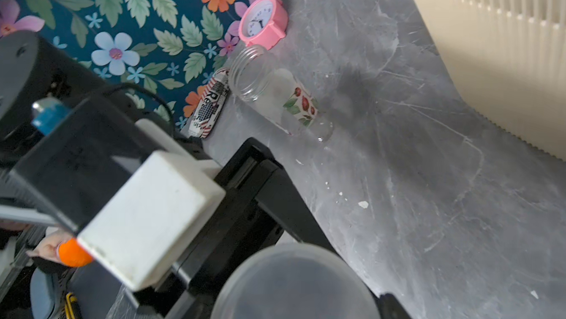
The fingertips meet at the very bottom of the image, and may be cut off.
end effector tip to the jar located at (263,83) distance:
10.5 inches
